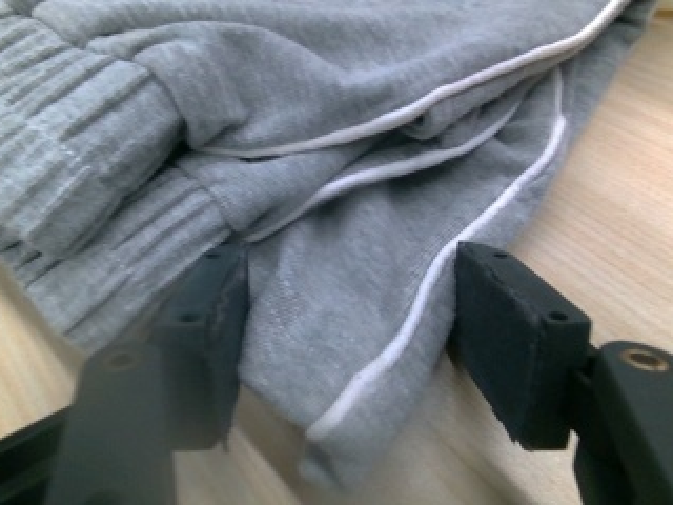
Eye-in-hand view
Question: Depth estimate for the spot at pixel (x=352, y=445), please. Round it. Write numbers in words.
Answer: Eight centimetres.

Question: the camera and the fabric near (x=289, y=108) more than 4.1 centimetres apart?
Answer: Yes.

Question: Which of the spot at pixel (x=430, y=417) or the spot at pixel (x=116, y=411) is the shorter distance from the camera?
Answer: The spot at pixel (x=116, y=411).

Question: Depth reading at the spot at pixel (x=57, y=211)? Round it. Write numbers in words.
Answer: Eight centimetres.

